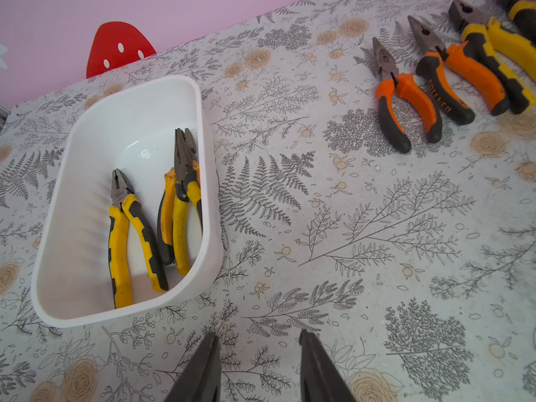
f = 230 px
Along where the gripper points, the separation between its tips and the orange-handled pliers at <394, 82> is 0.23 metres.
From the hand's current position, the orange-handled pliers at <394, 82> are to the right.
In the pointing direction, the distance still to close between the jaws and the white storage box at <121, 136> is 0.25 metres.
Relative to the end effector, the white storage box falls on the left.
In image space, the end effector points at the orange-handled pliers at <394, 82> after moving up.
